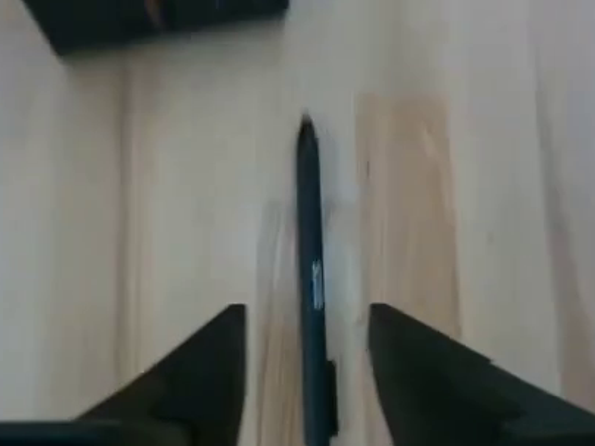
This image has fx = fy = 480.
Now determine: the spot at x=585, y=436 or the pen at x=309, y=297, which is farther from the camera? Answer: The pen at x=309, y=297.
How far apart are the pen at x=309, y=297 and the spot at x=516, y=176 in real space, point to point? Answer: Around 0.12 m.
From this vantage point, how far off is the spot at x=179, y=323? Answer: Around 0.19 m.
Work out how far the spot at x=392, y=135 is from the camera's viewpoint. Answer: Around 0.23 m.
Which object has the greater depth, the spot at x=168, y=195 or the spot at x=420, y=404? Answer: The spot at x=168, y=195.
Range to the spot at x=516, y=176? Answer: Around 0.23 m.
